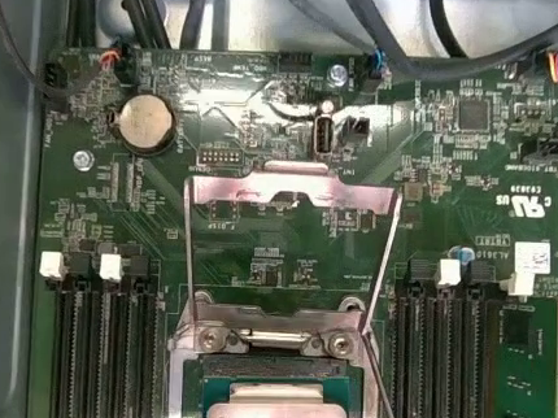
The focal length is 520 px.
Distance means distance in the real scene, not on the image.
<question>how far away is the spot at x=12, y=288 from the spot at x=60, y=16</question>
<answer>roughly 11.1cm</answer>
<question>Where in the image can you see the cover?</question>
<answer>x=292, y=186</answer>
<question>camera to the spot at x=480, y=391 distance pls</question>
<answer>roughly 18.3cm</answer>
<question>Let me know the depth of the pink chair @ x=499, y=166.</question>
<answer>not in view</answer>
